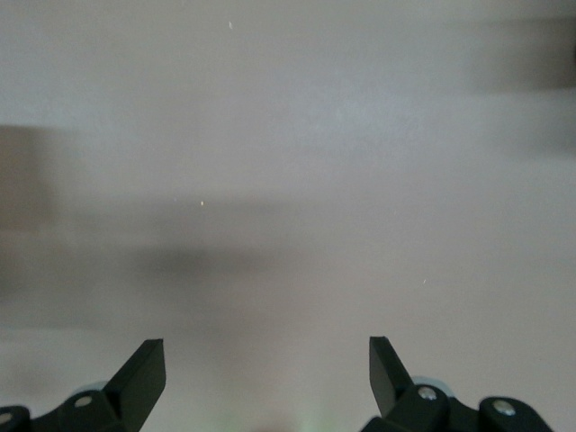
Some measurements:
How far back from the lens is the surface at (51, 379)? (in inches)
25.2 in

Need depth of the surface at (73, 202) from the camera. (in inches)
22.8 in

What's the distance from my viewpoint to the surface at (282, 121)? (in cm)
54.5 cm

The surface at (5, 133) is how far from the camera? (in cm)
56.1 cm

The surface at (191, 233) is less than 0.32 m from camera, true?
no

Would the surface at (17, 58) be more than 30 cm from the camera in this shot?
yes

